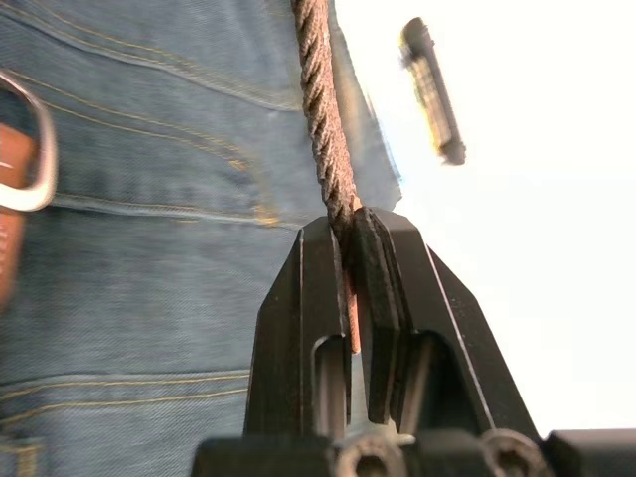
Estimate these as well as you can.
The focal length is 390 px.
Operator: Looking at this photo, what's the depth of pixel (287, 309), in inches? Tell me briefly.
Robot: The camera is separated from pixel (287, 309) by 2.7 in.
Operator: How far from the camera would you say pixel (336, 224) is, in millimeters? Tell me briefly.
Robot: From the lens, pixel (336, 224) is about 90 mm away.
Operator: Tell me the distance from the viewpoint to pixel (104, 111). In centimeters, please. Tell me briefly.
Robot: Pixel (104, 111) has a depth from the camera of 17.0 cm.
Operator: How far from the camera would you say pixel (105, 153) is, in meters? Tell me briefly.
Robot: The depth of pixel (105, 153) is 0.164 m.
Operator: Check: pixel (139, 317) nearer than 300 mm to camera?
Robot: Yes
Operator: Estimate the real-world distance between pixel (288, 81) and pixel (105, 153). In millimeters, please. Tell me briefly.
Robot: Pixel (288, 81) and pixel (105, 153) are 188 mm apart.
